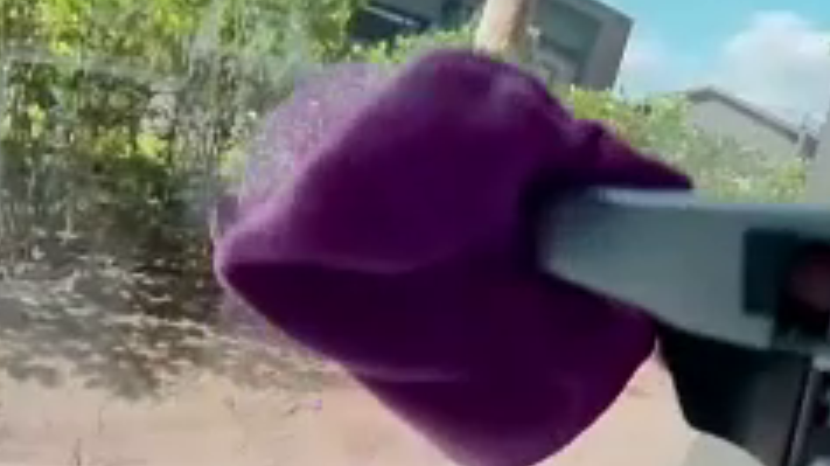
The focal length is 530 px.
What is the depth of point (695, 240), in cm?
11.3
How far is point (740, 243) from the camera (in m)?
0.106
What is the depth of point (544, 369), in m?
0.147
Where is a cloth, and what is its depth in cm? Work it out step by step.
Position in the image: (418, 254)
Opposite edges: (355, 375), (559, 103)
Apparent size = sqrt((559 - 355)**2 + (375 - 103)**2) = 340 px
Actual size ~ 9.0 cm
Depth = focal length * actual size / apparent size = 530 * 9.0 / 340 = 14.0 cm
